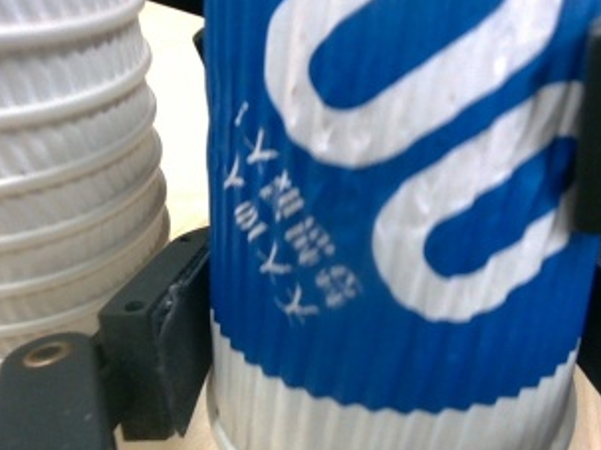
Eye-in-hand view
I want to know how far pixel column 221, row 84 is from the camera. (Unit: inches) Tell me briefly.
In this image, the depth of pixel column 221, row 84 is roughly 2.2in.
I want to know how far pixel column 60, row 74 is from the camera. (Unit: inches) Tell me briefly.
In this image, the depth of pixel column 60, row 74 is roughly 3.6in.
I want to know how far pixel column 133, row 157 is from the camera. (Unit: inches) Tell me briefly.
In this image, the depth of pixel column 133, row 157 is roughly 4.7in.
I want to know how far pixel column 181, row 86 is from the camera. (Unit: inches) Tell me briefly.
In this image, the depth of pixel column 181, row 86 is roughly 15.5in.
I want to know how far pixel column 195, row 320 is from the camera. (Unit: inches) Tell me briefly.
In this image, the depth of pixel column 195, row 320 is roughly 3.1in.
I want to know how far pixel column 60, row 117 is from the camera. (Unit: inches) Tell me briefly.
In this image, the depth of pixel column 60, row 117 is roughly 3.7in.
